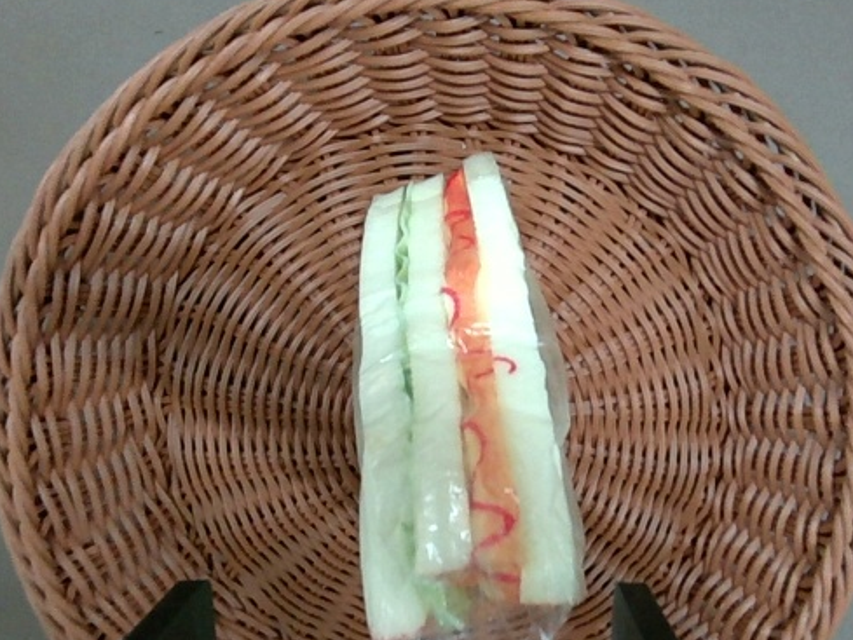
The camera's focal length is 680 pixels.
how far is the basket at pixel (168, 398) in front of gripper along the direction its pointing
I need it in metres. approx. 0.102m
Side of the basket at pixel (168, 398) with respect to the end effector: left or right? left
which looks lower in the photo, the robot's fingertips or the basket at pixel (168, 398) the robot's fingertips
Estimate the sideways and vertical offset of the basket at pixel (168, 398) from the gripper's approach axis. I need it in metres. left: 0.103m, up: 0.028m
